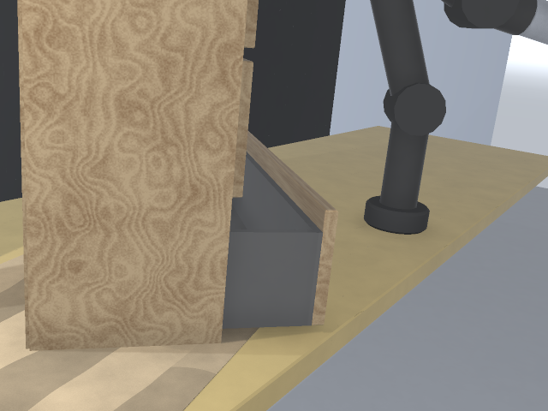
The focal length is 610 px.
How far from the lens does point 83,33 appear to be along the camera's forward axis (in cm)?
45.9

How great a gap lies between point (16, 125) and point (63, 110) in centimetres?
70.3

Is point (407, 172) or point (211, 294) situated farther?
point (407, 172)

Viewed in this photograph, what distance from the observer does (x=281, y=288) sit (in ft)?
1.904

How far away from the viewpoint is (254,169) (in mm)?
814

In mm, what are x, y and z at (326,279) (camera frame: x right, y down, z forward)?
(51, 71, 587)

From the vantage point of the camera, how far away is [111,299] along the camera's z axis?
1.730 feet

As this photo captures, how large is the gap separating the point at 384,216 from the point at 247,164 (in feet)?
0.759

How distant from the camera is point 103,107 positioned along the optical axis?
0.478 m

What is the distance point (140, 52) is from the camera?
0.473 m

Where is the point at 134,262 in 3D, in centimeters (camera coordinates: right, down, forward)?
(-12.0, 4.9, 52.2)

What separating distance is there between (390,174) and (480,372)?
1258 millimetres

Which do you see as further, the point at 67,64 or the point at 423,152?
the point at 423,152

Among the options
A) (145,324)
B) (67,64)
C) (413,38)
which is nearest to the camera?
(67,64)

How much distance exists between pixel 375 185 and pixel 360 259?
0.435 metres

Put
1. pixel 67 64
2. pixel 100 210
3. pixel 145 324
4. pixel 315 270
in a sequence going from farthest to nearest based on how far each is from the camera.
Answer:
pixel 315 270 → pixel 145 324 → pixel 100 210 → pixel 67 64

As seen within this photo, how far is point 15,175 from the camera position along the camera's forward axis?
3.686 feet

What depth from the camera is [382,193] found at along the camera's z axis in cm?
95.9

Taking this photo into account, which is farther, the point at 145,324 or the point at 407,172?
the point at 407,172

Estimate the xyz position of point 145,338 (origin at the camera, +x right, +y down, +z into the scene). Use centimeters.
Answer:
(-11.6, 12.0, 54.6)

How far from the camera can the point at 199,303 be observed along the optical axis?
549mm

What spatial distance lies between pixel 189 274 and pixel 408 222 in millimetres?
478

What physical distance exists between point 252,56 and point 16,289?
1158 mm
